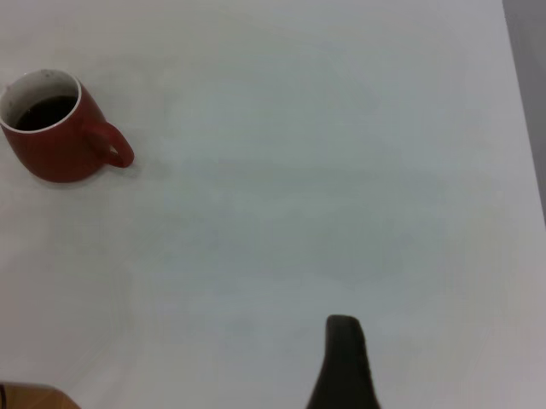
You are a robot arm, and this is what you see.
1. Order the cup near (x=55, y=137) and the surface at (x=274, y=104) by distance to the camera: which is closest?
The cup near (x=55, y=137)
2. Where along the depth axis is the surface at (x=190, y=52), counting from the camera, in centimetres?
Roughly 64.6 cm
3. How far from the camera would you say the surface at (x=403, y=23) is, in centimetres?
Roughly 67.8 cm
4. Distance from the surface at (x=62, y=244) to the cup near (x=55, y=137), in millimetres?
Roughly 105 mm
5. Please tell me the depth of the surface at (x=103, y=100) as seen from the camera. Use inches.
Roughly 23.9 in
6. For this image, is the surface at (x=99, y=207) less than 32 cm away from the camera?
No
